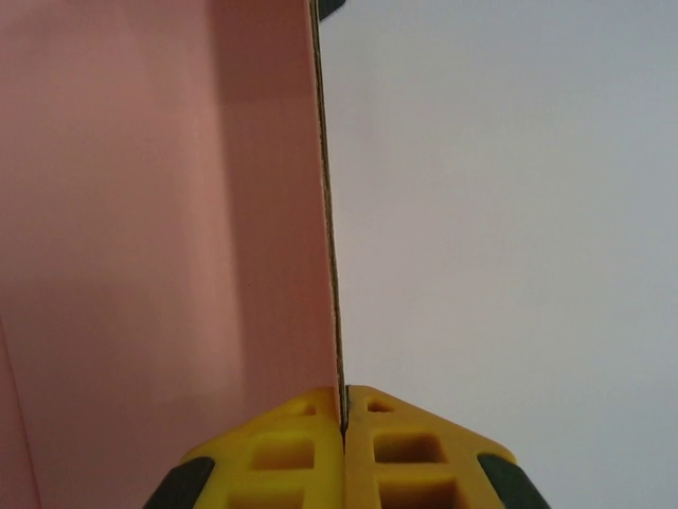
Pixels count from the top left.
For this image, determine the depth of the point at x=209, y=464. (in centimeters) Format: JSON
Answer: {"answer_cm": 6.2}
What is the depth value of the point at x=400, y=425? (in centimeters) Format: JSON
Answer: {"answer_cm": 7.3}
I want to know how far the point at x=433, y=458 is from the camera. (in centimeters) Format: JSON
Answer: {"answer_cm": 6.8}
depth of the point at x=422, y=422
(in centimeters) Format: JSON
Answer: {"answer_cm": 7.4}
Checking: how far is the point at x=390, y=426 from my camera right now? (in centimeters) Format: JSON
Answer: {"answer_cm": 7.3}
distance from camera to the point at x=298, y=421? (in centimeters) Format: JSON
Answer: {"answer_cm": 7.5}
